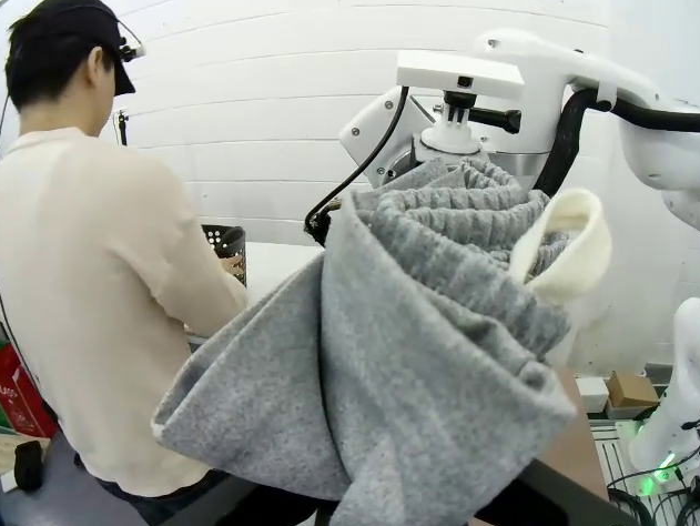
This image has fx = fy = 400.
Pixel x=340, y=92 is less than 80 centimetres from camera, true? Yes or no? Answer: no
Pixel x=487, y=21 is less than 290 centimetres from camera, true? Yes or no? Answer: yes
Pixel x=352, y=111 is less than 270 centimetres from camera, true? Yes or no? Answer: yes
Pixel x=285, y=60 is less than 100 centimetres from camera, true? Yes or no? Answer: no
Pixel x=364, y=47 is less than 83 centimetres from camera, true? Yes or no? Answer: no
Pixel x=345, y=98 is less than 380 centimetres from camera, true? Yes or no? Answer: yes
